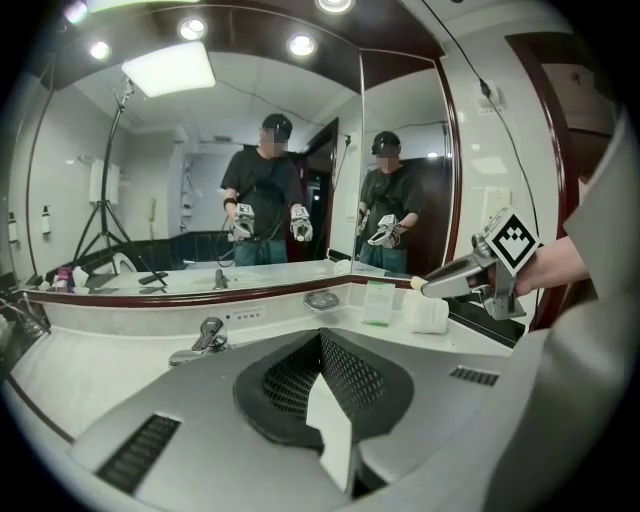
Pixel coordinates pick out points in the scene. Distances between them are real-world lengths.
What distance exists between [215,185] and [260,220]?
160.4 centimetres

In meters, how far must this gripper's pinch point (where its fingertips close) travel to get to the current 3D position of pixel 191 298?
0.387

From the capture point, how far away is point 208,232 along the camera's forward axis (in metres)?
1.966

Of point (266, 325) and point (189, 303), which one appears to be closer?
point (189, 303)

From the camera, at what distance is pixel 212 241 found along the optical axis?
204.1 cm

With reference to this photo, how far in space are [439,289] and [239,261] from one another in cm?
108.9

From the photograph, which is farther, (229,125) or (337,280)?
(229,125)

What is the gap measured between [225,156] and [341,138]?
180.2 cm

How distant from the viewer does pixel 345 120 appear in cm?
87.4

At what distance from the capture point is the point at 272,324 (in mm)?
432

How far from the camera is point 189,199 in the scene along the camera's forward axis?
5.440ft

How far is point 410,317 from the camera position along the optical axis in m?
0.427

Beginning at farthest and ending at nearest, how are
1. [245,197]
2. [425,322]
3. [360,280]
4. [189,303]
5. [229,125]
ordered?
[229,125]
[245,197]
[360,280]
[425,322]
[189,303]

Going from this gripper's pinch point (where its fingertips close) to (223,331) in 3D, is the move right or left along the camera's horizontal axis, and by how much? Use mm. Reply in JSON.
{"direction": "left", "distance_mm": 204}

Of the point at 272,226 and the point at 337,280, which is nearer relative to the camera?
the point at 337,280

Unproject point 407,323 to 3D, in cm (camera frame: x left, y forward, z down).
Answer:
(-30.7, 44.1, 23.5)

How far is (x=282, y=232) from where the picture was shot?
3.434 ft

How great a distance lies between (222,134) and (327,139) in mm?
1359

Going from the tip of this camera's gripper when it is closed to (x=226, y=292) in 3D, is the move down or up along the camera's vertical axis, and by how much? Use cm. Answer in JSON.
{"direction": "down", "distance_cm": 4.7}

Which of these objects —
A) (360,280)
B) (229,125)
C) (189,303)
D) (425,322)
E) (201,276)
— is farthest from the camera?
(229,125)

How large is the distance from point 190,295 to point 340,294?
1.539ft

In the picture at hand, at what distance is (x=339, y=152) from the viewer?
0.969 m

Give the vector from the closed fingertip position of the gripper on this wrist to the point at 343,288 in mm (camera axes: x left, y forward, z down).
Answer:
(-88, 428, 72)

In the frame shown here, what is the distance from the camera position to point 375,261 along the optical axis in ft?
3.852

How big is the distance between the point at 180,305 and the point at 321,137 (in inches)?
63.50

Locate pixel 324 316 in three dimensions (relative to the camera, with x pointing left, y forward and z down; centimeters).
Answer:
(-2.6, 50.2, 21.7)

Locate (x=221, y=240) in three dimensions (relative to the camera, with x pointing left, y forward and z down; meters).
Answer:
(1.488, 2.111, -0.218)
